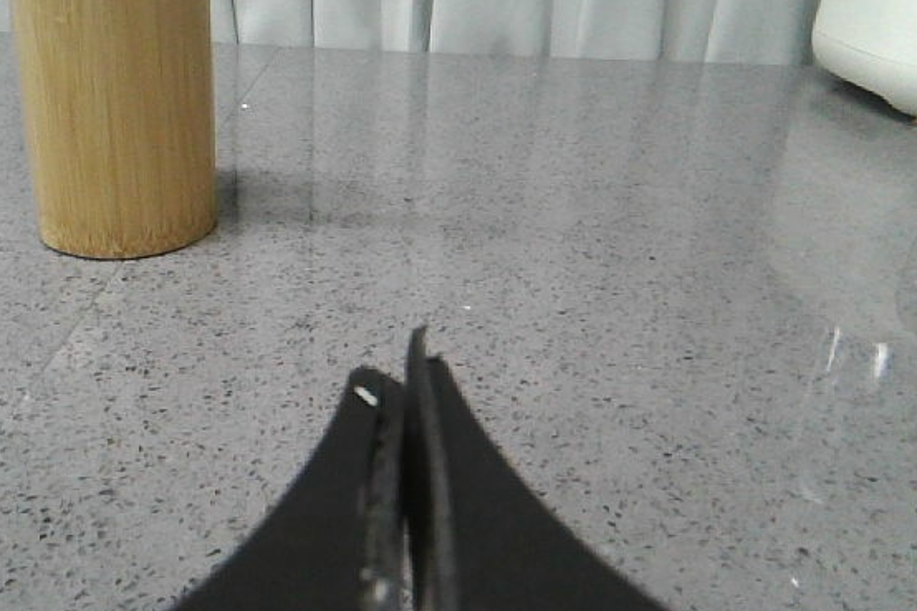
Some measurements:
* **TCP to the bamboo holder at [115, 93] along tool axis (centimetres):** 22.5
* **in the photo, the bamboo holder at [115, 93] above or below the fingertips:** above
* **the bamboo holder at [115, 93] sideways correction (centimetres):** left 11.3
